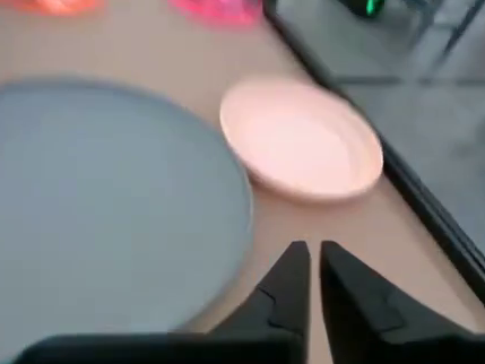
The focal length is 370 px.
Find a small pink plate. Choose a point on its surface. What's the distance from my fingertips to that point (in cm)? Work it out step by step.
Where the fingertips would meet: pixel (313, 265), depth ≈ 10.9 cm
Small pink plate: pixel (302, 139), depth ≈ 41.9 cm
Forward = object depth - fingertip depth = 41.9 - 10.9 = 31.0 cm
Right of the fingertips ≈ 1.7 cm
Down from the fingertips ≈ -9.0 cm
Distance = √(forward² + right² + down²) = √(31.0² + 1.7² + (-9.0)²) = 32.3 cm
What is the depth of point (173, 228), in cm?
29.0
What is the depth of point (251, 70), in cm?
48.3
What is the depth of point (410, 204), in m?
0.405
